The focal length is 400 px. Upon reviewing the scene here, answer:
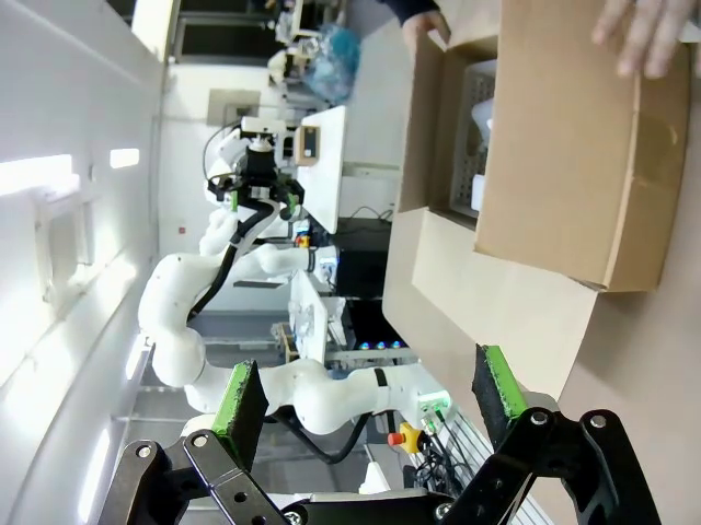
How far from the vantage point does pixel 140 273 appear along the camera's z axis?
472.8 cm

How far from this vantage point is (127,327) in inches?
159.50

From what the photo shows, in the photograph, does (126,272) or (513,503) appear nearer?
(513,503)

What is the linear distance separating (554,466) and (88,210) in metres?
3.706

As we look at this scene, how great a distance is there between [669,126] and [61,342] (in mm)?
3208

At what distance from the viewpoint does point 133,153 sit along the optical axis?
4177 mm

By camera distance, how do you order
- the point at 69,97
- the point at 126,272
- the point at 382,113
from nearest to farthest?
the point at 69,97 → the point at 382,113 → the point at 126,272

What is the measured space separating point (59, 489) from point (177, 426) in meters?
1.834

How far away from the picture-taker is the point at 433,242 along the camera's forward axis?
559 millimetres

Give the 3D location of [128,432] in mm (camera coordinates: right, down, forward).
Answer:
(-2300, 1669, 3423)

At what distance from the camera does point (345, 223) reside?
2.456m

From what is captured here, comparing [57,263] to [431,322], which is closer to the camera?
[431,322]

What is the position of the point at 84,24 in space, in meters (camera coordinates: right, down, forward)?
(-2.082, -1.931, 2.155)

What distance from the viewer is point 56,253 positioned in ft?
7.569

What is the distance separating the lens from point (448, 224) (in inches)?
20.57

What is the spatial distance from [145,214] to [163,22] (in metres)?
2.743

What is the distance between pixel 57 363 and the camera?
2.200m
